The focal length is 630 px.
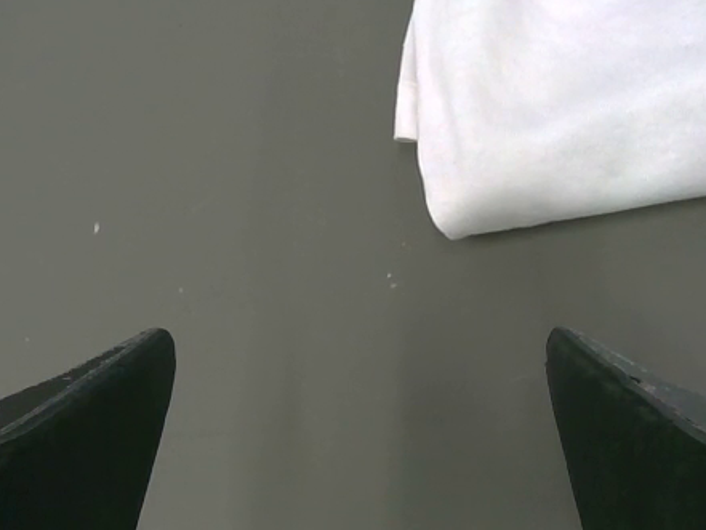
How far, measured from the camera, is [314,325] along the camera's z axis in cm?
27.0

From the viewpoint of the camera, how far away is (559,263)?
0.235 meters

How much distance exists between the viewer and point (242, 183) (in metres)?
0.315

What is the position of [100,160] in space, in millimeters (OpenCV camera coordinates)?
(-147, -61, 367)

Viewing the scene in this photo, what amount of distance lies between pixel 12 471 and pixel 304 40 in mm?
290

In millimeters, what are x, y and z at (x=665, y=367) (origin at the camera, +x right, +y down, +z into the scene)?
(105, 35, 208)

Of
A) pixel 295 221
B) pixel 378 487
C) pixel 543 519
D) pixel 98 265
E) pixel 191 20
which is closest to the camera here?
pixel 543 519

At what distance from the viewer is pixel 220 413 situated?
0.274 meters

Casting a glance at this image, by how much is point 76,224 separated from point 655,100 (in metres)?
0.299

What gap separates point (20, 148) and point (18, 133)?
13mm

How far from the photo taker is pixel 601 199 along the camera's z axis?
0.221 meters

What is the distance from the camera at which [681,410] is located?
0.328 ft

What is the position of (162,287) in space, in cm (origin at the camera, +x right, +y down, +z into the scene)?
(-9.4, 1.1, 31.3)

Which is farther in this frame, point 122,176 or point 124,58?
point 124,58

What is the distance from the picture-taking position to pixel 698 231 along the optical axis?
0.218 meters

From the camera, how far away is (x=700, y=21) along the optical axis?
0.202 m

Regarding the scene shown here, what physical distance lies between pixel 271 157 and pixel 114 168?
0.346 ft

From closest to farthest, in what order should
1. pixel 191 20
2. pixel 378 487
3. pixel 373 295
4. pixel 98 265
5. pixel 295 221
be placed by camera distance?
pixel 378 487
pixel 373 295
pixel 295 221
pixel 98 265
pixel 191 20

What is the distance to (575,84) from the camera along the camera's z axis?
0.221 m

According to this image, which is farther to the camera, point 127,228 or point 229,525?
point 127,228

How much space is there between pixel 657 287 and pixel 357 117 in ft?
0.509

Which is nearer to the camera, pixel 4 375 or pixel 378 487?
pixel 378 487

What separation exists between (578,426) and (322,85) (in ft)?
0.770
